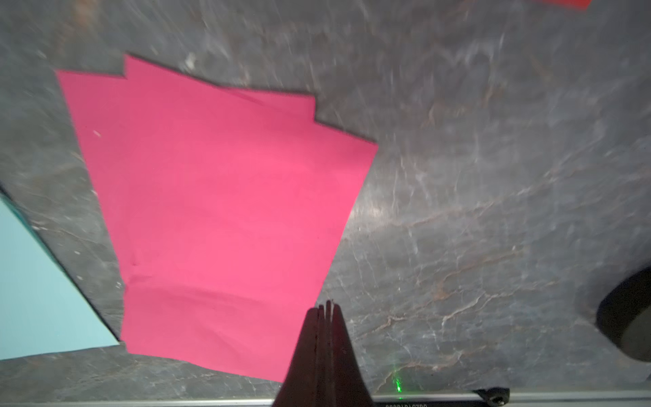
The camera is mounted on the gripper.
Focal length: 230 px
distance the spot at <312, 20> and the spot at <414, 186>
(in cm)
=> 10.9
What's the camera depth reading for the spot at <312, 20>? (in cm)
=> 11.9
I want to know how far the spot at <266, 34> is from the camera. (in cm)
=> 12.1
